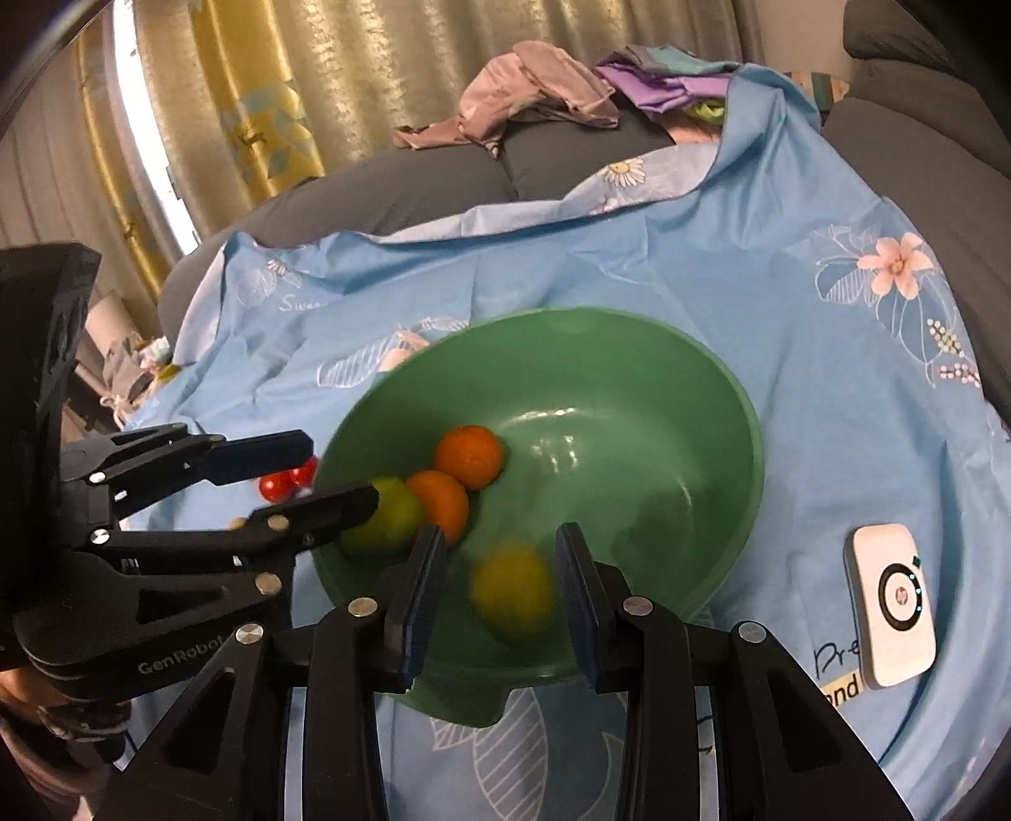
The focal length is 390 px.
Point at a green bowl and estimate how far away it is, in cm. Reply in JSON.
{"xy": [630, 434], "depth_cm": 23.1}
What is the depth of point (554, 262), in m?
0.442
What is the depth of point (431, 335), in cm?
35.9
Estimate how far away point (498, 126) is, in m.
0.475
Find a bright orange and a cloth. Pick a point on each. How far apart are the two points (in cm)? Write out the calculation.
Bright orange: pixel (468, 451), depth ≈ 22.7 cm
Cloth: pixel (809, 283), depth ≈ 33.6 cm
Difference in the image plane ≈ 43.3 cm
Depth difference = 33.6 − 22.7 = 10.9 cm
Total distance = √(difference in the image plane² + depth difference²) = √(43.3² + 10.9²) = 44.7 cm
